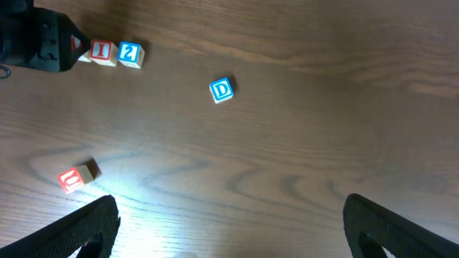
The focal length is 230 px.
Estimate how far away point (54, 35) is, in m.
0.25
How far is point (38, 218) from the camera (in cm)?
36.1
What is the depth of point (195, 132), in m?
0.39
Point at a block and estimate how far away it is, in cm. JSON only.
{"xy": [131, 54], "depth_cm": 35.2}
